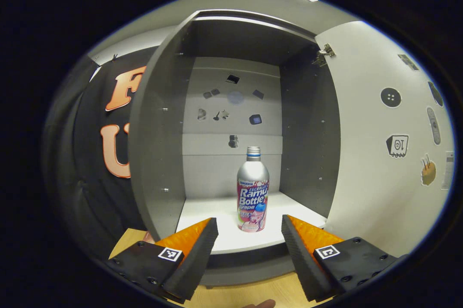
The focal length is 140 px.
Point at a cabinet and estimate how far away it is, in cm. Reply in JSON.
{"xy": [161, 142], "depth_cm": 21.2}
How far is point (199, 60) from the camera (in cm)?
39.2
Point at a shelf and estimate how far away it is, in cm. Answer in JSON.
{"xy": [204, 215], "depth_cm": 32.0}
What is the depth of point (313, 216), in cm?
29.9
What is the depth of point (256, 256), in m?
0.330
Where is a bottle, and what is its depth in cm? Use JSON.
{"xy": [253, 194], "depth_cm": 23.4}
